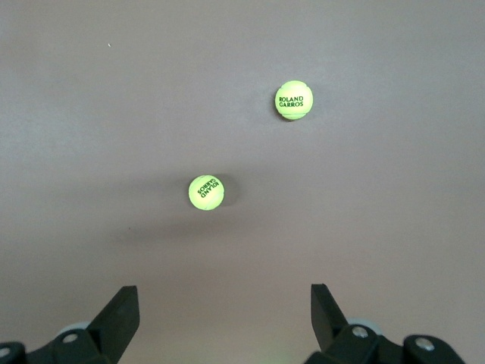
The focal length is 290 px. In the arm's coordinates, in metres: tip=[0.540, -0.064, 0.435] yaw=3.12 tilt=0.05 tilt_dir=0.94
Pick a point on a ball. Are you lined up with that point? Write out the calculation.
Ball: pixel (293, 100)
Where the gripper would land: (243, 177)
Offset right in the picture ≈ 0.091 m
Offset up in the picture ≈ 0.145 m
Picture right, in the arm's axes = (cos(yaw), sin(yaw)) = (cos(3.12), sin(3.12)) = (-1.000, 0.022)
Picture up, in the arm's axes = (-sin(yaw), cos(yaw)) = (-0.022, -1.000)
Move = offset right * picture right + offset up * picture up = 0.091 * (-1.000, 0.022) + 0.145 * (-0.022, -1.000) = (-0.094, -0.143) m
Target = tip + move = (0.540, -0.064) + (-0.094, -0.143) = (0.446, -0.207) m
Length of the move = sqrt((-0.094)^2 + (-0.143)^2) = 0.171 m
Lined up (within 0.02 m)? 0.171 >= 0.02, so no
